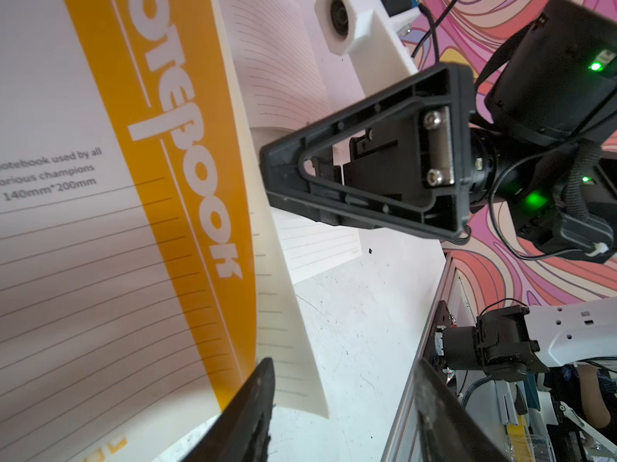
Question: Alignment to the page located at (268, 79), two components please: lateral and vertical.
Answer: Left 7.1 cm, then up 9.5 cm

Question: Fingertips to the yellow-and-white softcover notebook located at (132, 300): how far?
Answer: 11.3 cm

Question: Robot self-check: advance 50 cm in gripper direction; still short of the page located at (268, 79)?
Answer: No

